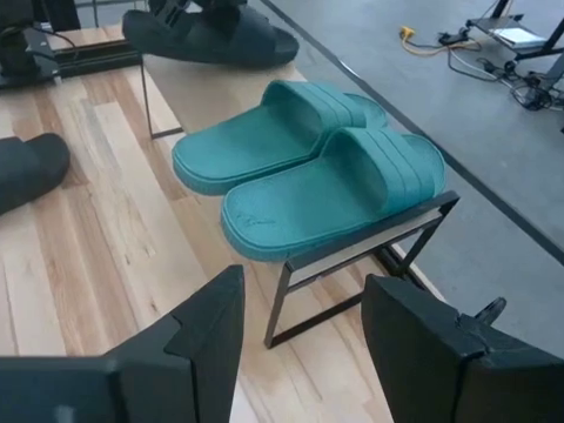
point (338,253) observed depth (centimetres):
34.0
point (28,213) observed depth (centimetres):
51.2
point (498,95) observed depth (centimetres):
258.9
